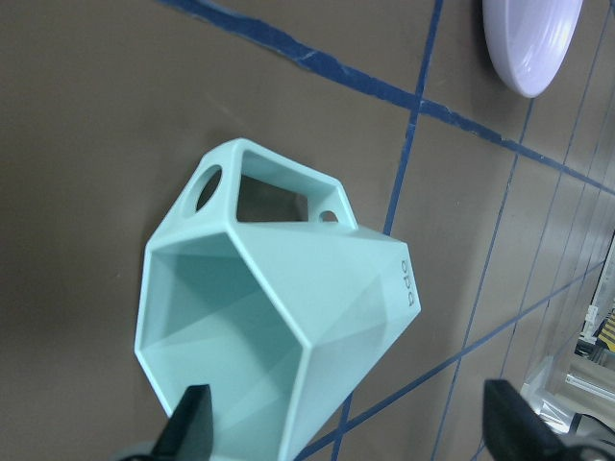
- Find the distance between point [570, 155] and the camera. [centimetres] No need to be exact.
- About 68 centimetres from the camera.
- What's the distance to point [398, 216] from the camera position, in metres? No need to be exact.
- Roughly 0.31 metres.
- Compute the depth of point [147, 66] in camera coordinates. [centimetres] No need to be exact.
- 15 centimetres, roughly.
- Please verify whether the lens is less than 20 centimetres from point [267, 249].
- Yes
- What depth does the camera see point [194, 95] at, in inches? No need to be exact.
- Around 6 inches.
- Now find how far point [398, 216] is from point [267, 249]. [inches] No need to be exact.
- About 7 inches.
